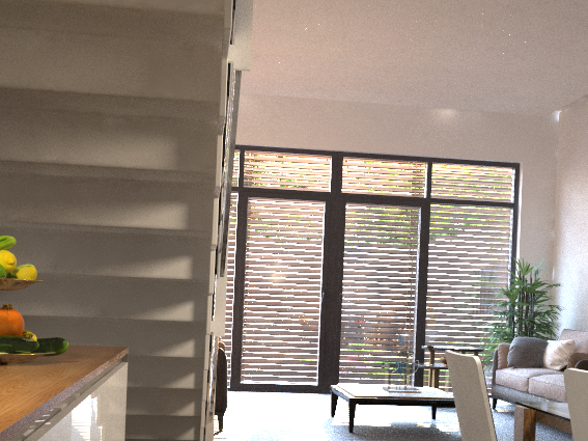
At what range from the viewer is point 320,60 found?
9.07 m

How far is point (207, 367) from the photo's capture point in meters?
4.11

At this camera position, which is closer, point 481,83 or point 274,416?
point 274,416

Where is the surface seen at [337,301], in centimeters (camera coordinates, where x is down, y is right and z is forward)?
(97, 52, 1098)

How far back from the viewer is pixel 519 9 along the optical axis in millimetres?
7282

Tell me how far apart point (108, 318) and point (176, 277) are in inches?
17.5

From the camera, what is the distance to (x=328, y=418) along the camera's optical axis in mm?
8436

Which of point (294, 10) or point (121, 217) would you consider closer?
point (121, 217)

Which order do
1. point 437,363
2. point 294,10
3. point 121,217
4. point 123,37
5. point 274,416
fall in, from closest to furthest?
point 123,37 < point 121,217 < point 294,10 < point 274,416 < point 437,363

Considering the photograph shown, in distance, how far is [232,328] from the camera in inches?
426

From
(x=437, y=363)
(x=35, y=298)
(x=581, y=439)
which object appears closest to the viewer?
(x=581, y=439)

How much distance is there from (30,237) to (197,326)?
93cm

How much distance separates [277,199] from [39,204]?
309 inches

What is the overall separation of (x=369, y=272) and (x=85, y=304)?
296 inches

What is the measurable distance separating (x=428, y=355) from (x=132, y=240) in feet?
26.3

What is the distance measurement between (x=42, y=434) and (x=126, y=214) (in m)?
1.94

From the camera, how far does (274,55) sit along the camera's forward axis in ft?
29.4

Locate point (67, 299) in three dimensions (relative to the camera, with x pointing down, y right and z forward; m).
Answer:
(0.33, -0.94, 3.83)

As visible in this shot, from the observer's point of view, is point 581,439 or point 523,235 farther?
point 523,235

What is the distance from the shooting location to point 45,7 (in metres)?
2.52

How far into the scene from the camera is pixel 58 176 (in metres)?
3.29

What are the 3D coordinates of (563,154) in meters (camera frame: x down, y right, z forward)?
(-0.80, 3.27, 11.12)

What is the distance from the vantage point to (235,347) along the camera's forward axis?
426 inches
